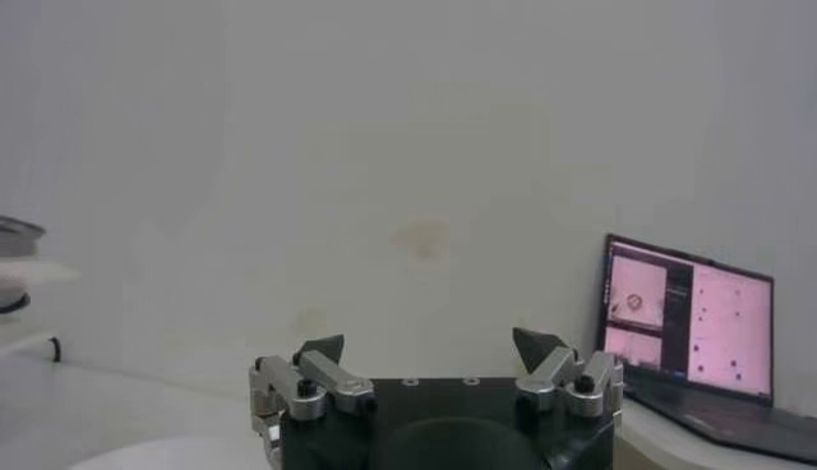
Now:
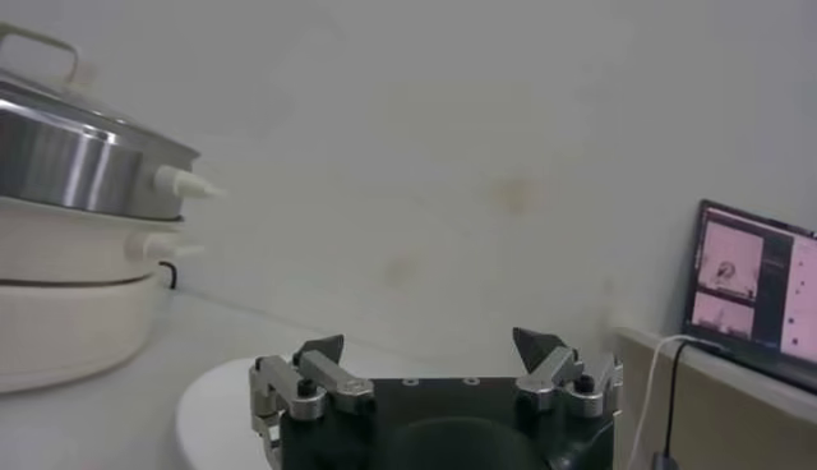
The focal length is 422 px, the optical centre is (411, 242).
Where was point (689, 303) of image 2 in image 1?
[600, 337]
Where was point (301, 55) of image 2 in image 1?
[194, 107]
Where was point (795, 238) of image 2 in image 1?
[695, 266]
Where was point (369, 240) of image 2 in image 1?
[273, 295]
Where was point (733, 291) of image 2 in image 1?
[641, 323]
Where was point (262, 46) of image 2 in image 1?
[151, 99]
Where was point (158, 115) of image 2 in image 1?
[36, 175]
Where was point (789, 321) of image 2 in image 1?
[694, 348]
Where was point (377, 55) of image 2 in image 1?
[274, 105]
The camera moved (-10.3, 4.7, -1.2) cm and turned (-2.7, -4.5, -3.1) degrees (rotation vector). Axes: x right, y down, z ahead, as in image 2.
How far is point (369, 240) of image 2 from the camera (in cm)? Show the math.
Match in image 1: (273, 295)
Lens distortion: small
Corrected for the turn = (273, 295) rotated by (2.7, 4.5, 3.1) degrees = (307, 268)
Parallax in x = 307 - 369 = -62 px
Pixels from centre = 307 - 411 = -104 px
Depth = (focal length · move right - pixels from centre · move ahead) / parallax = (422 · (-10.3) - (-104) · (-1.2)) / (-62) = (-4346.6 - 124.8) / (-62) = -4471.4 / (-62) = 72.1 cm
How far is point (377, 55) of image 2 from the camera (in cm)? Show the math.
Match in image 1: (274, 105)
Lens distortion: small
Corrected for the turn = (274, 105) rotated by (2.7, 4.5, 3.1) degrees = (316, 80)
Parallax in x = 316 - 377 = -61 px
Pixels from centre = 316 - 411 = -95 px
Depth = (focal length · move right - pixels from centre · move ahead) / parallax = (422 · (-10.3) - (-95) · (-1.2)) / (-61) = (-4346.6 - 114) / (-61) = -4460.6 / (-61) = 73.1 cm
